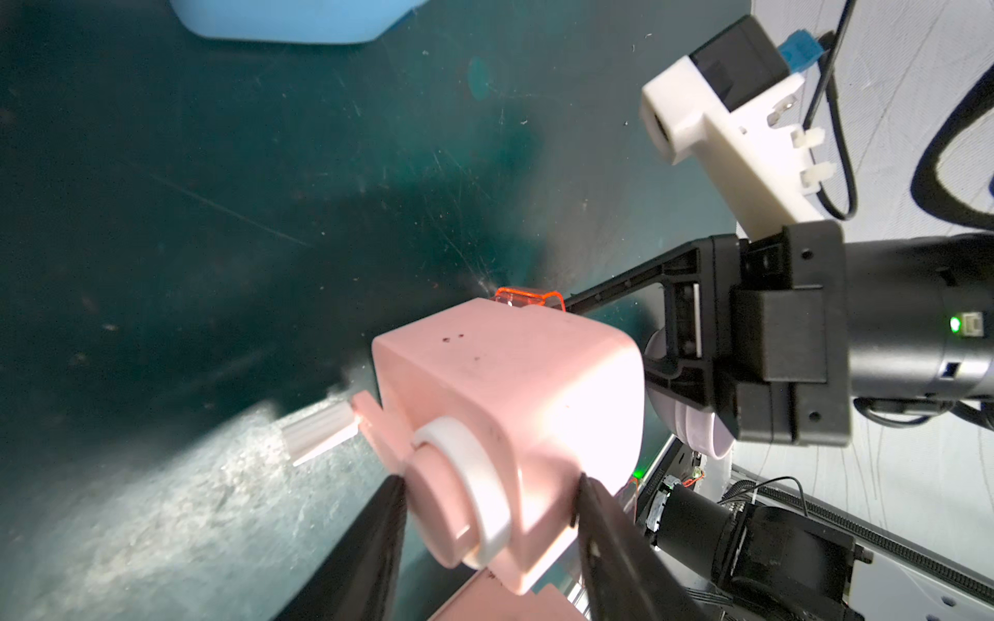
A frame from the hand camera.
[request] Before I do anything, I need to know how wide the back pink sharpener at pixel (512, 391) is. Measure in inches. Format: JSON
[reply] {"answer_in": 3.3}
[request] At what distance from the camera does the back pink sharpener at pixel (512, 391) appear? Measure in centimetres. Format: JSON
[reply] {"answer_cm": 8.5}
